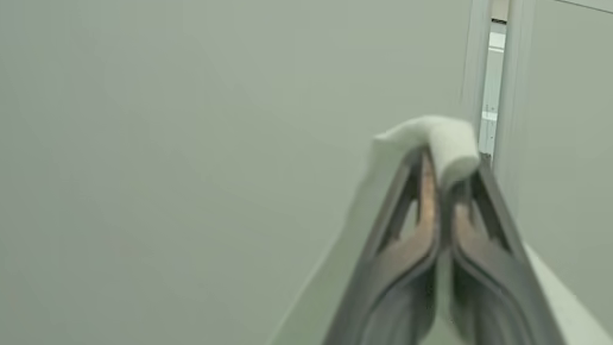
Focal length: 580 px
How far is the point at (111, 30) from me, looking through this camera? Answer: 756mm.
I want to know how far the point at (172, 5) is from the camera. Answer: 762mm.
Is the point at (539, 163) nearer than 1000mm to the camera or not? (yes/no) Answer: Yes.
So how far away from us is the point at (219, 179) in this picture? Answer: 729mm.
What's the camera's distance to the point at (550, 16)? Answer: 745mm.
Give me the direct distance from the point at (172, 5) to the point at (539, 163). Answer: 510mm.
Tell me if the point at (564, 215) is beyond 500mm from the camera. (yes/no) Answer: Yes.
